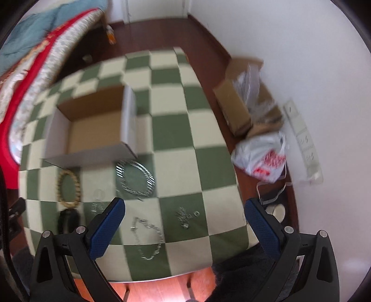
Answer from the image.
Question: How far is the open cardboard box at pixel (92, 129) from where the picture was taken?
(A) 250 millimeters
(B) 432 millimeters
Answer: A

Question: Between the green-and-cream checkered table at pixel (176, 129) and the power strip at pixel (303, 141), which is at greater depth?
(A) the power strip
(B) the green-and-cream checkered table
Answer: A

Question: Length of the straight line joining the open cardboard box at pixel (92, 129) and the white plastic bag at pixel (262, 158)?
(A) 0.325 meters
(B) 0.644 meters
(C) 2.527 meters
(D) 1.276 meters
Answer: B

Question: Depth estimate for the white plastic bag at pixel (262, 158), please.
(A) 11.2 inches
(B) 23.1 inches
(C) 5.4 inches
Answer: B

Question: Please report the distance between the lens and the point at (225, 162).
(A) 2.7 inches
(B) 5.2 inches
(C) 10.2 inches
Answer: C

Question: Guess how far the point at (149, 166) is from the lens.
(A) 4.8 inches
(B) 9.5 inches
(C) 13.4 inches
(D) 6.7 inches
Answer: B

